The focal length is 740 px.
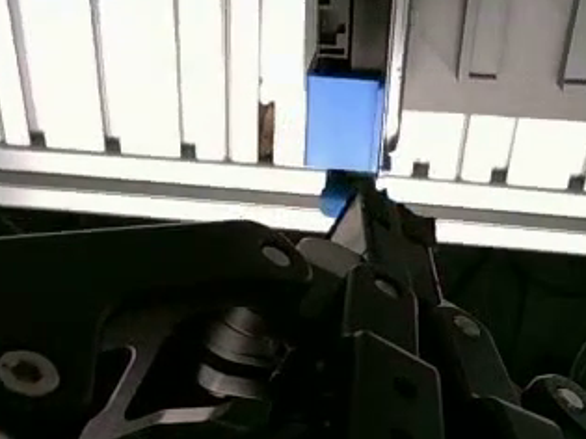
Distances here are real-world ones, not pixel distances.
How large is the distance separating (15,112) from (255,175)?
0.13 meters

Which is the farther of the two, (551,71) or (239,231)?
(551,71)

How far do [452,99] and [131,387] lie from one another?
0.28 m

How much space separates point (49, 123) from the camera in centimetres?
38.9

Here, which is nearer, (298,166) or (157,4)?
(157,4)

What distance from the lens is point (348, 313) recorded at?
0.357 feet

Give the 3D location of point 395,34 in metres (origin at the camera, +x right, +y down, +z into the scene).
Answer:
(0.027, -0.048, 0.197)

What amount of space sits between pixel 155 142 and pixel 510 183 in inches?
7.22

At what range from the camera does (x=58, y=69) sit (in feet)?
1.23

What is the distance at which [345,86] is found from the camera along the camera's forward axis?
0.20 metres

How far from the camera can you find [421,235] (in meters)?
0.16

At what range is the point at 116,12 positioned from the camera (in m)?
0.36

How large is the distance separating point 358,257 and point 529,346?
4.481 ft

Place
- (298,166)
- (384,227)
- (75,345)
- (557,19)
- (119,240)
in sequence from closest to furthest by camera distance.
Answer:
1. (75,345)
2. (119,240)
3. (384,227)
4. (557,19)
5. (298,166)

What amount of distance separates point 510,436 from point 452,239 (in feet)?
1.00

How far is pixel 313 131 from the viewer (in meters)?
0.20

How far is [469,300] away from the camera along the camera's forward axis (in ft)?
4.49

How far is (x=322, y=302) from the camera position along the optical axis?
0.389 feet

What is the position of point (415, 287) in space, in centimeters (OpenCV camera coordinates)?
(2.3, 1.3, 13.5)

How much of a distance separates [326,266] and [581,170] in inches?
10.97

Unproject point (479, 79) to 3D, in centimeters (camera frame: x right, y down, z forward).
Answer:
(8.3, -6.2, 33.2)

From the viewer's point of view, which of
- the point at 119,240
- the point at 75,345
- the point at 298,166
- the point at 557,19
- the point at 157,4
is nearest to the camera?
the point at 75,345

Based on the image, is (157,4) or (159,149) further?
(159,149)
